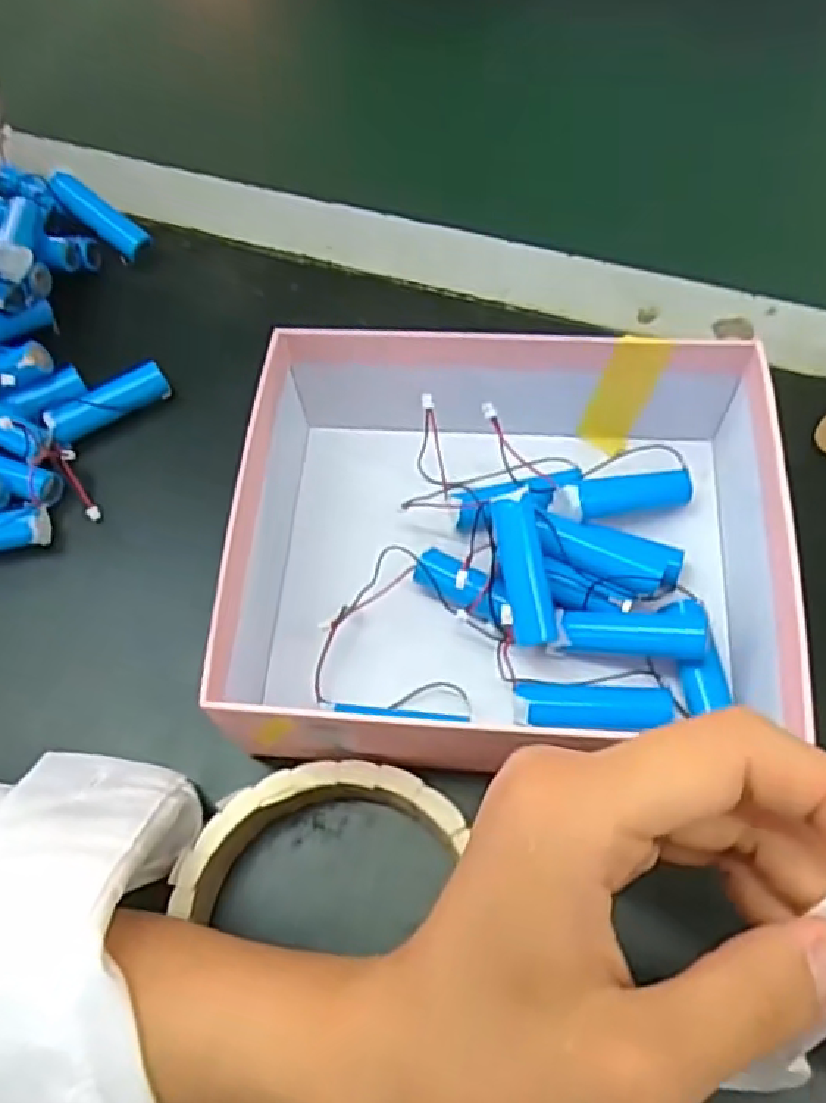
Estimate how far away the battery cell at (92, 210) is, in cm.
37.8
